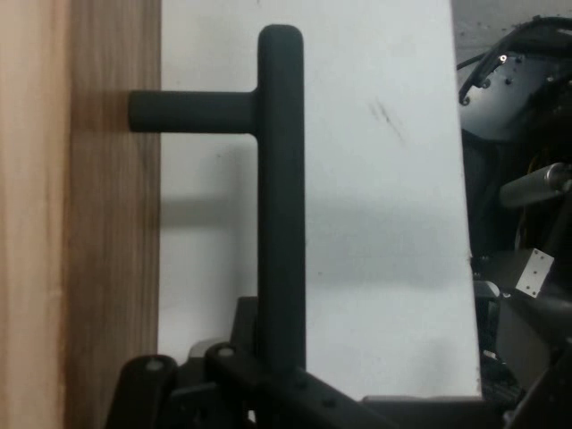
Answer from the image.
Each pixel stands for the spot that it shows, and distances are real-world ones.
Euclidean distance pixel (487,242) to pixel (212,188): 51 centimetres
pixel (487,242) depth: 67 centimetres
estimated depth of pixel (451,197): 25 centimetres
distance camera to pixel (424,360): 24 centimetres
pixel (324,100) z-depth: 25 centimetres
